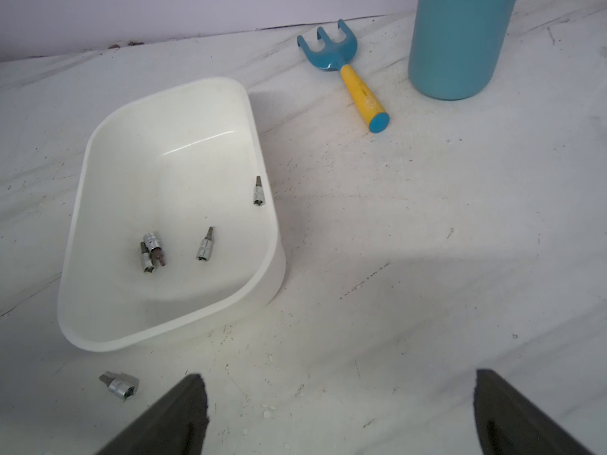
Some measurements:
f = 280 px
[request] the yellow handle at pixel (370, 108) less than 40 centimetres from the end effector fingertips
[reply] Yes
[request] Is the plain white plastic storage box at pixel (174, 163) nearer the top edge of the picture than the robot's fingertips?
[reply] Yes
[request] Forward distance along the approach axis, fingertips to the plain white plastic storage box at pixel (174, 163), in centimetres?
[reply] 26.9 centimetres
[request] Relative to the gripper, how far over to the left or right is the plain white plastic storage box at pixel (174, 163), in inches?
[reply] 7.8 inches to the left
